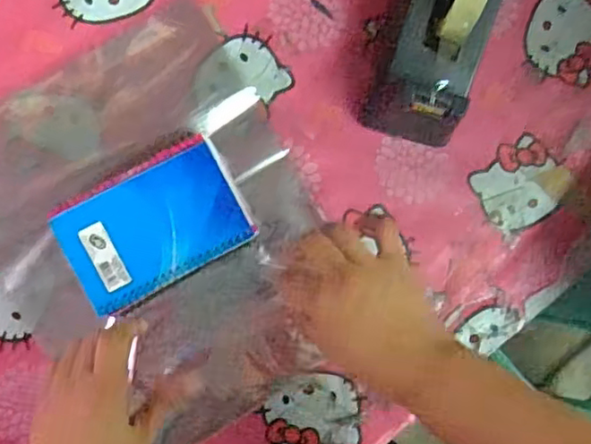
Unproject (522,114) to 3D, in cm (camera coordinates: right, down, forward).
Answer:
(19.9, -9.5, 55.3)

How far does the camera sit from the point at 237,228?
18.68 inches

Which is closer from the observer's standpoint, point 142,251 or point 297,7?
point 142,251

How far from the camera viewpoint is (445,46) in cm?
46.3

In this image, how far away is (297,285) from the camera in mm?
441

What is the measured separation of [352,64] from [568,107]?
0.640 feet

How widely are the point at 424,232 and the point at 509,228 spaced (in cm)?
7.5

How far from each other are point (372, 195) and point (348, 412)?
0.607 feet

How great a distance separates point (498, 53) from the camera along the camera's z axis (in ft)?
1.81

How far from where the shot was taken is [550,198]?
0.55 m

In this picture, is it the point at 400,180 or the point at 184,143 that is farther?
the point at 400,180

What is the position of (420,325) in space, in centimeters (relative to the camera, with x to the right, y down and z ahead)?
(8.2, 6.8, 41.5)

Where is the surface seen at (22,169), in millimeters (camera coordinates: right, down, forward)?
(-224, -43, 517)

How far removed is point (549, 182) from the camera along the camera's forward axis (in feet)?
1.81

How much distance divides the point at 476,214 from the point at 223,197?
224 mm

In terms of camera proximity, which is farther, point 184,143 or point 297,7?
point 297,7

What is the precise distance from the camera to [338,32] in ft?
1.79

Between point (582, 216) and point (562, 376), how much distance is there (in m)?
0.75

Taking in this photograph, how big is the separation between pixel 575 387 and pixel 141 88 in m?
1.01

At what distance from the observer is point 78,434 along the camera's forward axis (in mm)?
411

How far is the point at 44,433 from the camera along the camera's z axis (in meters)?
0.42
